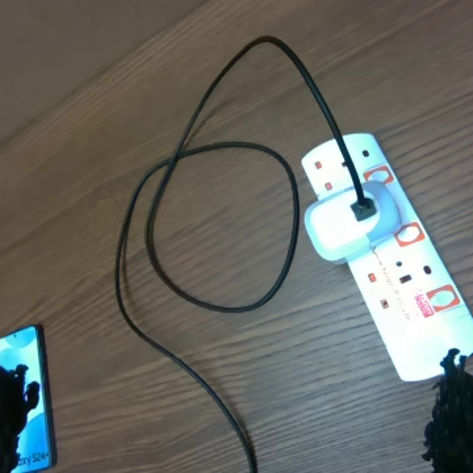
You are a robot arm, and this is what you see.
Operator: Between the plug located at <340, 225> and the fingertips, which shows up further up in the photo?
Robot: the plug located at <340, 225>
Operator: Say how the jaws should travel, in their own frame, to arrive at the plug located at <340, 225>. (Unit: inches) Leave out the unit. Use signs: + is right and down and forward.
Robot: +3.1, +2.3, +9.0
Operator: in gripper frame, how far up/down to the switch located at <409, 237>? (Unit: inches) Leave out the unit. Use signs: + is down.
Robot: +2.7
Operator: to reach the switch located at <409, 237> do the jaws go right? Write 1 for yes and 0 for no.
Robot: 1
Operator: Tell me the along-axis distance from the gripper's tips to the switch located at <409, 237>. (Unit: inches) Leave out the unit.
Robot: 9.2
